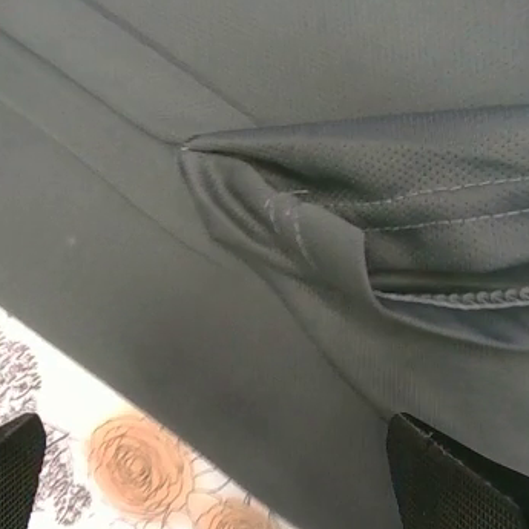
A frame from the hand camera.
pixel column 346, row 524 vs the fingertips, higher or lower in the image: lower
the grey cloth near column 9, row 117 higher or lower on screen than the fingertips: higher
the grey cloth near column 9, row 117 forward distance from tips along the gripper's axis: 9.5 centimeters
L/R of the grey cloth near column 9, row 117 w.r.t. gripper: left
